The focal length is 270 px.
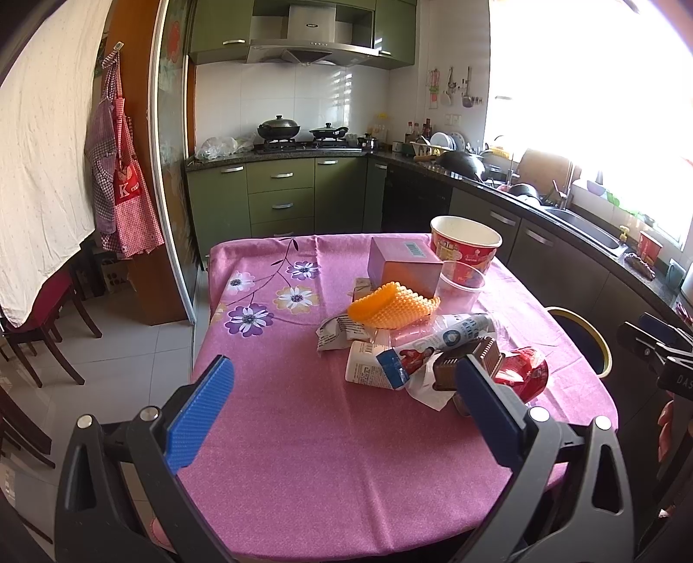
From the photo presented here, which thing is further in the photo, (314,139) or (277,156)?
(314,139)

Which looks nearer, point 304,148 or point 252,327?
point 252,327

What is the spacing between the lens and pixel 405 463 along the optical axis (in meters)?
0.21

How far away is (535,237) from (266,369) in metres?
0.94

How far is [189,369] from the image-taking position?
108.6cm

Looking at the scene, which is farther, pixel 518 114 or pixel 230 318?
pixel 518 114

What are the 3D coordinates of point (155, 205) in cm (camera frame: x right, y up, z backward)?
(-85.4, 35.9, -94.7)

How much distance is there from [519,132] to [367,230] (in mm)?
1373

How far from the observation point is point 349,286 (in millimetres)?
460

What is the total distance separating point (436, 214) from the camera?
1.29m

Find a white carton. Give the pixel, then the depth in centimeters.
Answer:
[369, 368], 26.9 centimeters

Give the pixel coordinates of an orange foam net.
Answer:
[392, 306]

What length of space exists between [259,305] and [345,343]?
158 mm

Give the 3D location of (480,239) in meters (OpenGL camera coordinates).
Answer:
(0.258, 0.085, -0.452)

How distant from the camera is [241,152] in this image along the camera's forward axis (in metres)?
1.76

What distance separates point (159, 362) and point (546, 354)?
4.937ft

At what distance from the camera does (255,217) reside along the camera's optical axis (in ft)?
5.75

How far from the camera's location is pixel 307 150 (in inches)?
65.92

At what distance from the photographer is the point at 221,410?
0.24 m

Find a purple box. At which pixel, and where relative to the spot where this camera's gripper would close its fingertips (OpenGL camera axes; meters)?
(403, 263), offset (0.068, 0.058, -0.170)
